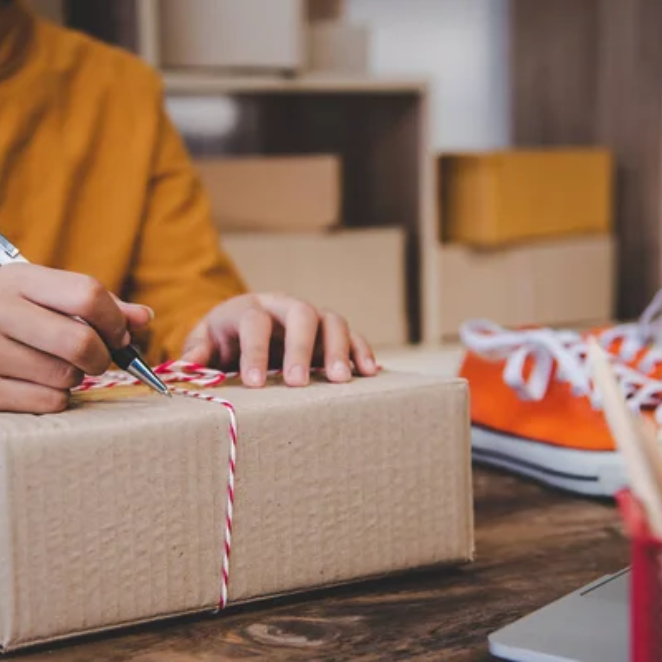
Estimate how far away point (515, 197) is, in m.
2.652
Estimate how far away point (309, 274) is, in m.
2.473
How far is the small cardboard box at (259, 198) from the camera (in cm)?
236.1
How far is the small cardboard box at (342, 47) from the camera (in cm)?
258.2
